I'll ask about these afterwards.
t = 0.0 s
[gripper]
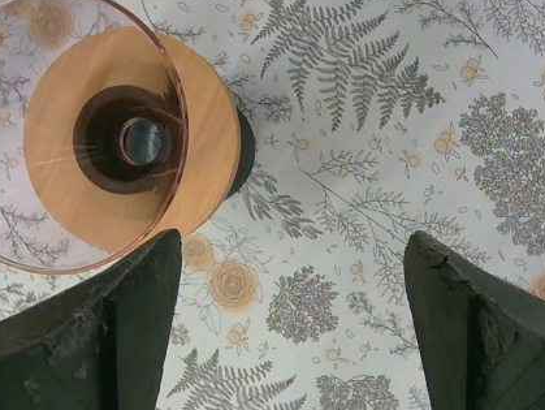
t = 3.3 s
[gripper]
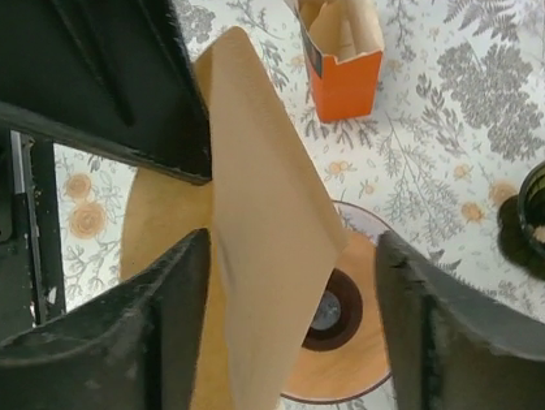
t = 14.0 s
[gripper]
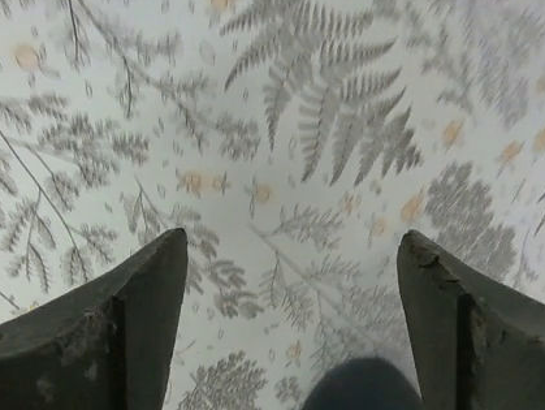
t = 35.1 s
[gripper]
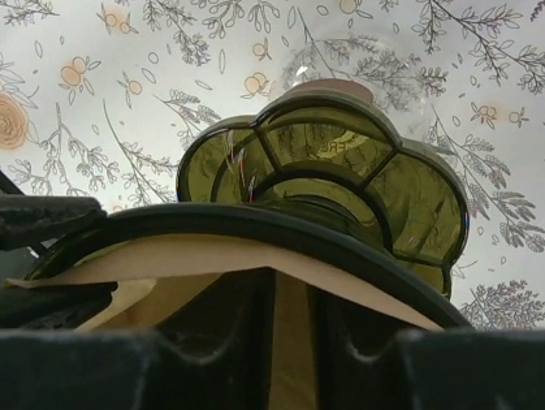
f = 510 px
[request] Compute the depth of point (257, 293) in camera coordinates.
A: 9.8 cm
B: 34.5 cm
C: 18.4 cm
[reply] A: 9.8 cm
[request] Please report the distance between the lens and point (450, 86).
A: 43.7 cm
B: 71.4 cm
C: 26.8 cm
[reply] C: 26.8 cm
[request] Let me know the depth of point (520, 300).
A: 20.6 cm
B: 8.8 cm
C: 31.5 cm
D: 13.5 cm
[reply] C: 31.5 cm
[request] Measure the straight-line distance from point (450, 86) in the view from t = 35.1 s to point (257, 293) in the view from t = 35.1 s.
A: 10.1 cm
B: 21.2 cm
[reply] B: 21.2 cm
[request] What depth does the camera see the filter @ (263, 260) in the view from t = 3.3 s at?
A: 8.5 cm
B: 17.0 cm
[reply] B: 17.0 cm
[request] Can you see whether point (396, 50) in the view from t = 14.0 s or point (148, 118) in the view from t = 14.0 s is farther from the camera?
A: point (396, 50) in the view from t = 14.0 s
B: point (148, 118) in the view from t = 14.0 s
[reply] A: point (396, 50) in the view from t = 14.0 s
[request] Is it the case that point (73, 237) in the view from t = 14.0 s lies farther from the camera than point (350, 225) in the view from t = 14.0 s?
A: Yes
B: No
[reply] B: No
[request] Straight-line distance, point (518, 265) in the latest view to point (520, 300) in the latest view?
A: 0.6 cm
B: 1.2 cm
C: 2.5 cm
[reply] C: 2.5 cm
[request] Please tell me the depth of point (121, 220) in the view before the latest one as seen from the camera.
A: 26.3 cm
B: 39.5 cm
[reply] A: 26.3 cm
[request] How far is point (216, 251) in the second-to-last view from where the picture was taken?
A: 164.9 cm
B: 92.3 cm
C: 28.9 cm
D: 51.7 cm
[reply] C: 28.9 cm
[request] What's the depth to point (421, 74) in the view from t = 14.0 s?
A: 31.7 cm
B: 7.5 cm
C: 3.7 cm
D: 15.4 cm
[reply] A: 31.7 cm
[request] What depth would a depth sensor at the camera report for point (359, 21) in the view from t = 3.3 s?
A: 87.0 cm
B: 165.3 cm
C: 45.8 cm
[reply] C: 45.8 cm
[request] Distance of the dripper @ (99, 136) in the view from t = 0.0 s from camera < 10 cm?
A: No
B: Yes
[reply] A: No
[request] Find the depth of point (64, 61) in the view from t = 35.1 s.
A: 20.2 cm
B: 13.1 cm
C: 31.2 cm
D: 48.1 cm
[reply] C: 31.2 cm
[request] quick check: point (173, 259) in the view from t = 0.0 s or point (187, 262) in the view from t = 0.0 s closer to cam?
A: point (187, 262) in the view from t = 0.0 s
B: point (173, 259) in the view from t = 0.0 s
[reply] B: point (173, 259) in the view from t = 0.0 s
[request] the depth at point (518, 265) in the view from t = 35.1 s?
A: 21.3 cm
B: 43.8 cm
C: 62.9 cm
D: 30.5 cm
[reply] D: 30.5 cm
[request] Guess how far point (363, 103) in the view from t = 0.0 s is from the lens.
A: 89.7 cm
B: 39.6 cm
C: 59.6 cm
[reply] B: 39.6 cm
